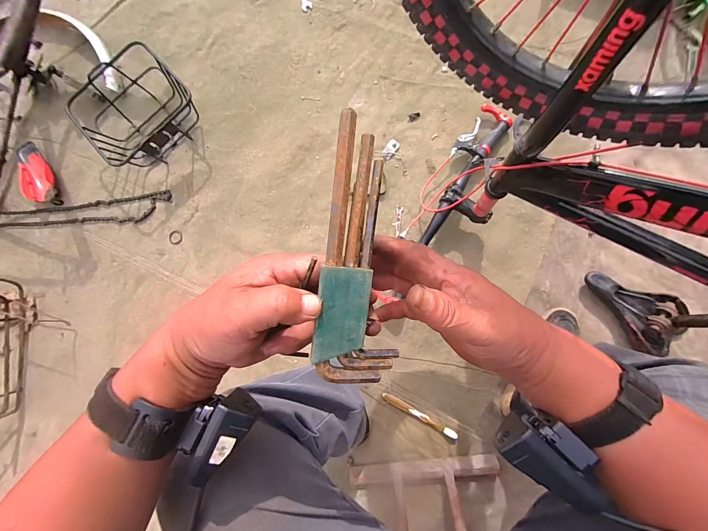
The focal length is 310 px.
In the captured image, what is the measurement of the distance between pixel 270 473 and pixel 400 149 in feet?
2.412

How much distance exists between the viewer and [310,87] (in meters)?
0.831

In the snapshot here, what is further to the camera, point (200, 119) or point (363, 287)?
point (200, 119)

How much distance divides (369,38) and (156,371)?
94.4 centimetres

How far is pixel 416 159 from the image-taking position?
30.95 inches

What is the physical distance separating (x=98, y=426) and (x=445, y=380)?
0.655m

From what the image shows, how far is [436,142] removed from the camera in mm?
791

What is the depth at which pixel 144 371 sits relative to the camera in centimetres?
21.1

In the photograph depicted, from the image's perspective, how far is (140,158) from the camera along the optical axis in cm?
81.6

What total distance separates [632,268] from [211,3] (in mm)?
1299

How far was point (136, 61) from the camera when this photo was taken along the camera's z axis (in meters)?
0.823

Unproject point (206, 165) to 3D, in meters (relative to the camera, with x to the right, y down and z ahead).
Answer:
(-0.395, -0.269, 0.819)

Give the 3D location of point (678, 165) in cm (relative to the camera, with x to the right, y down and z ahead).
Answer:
(77.7, -24.0, 73.2)

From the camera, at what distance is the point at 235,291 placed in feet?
0.652

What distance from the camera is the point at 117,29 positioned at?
872 mm

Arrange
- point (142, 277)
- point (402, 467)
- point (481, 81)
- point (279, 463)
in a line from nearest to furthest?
point (279, 463) < point (481, 81) < point (402, 467) < point (142, 277)

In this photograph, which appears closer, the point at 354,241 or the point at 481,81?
the point at 354,241

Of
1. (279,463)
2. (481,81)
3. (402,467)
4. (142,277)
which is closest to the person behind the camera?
(279,463)

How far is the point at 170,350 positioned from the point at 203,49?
96.6 centimetres

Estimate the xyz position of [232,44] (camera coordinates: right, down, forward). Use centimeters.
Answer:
(-33.9, -61.6, 85.2)

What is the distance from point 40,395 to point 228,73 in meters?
1.015

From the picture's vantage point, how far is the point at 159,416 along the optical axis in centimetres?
20.9

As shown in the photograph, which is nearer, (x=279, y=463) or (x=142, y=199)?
(x=279, y=463)
